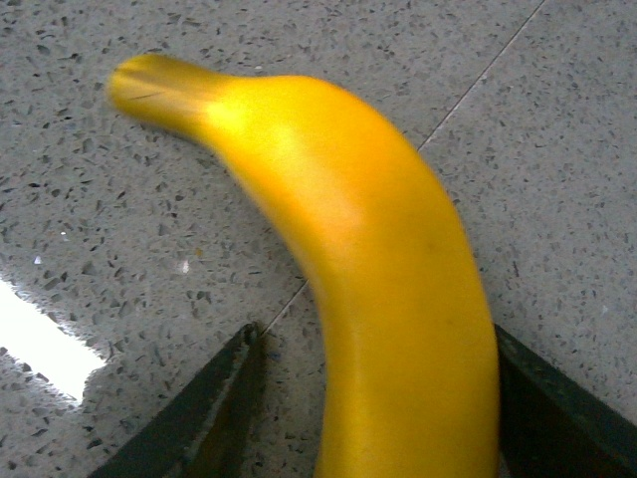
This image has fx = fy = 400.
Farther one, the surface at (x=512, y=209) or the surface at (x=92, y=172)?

the surface at (x=512, y=209)

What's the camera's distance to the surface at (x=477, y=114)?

13.1 centimeters

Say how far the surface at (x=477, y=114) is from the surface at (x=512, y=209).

3.4 centimeters

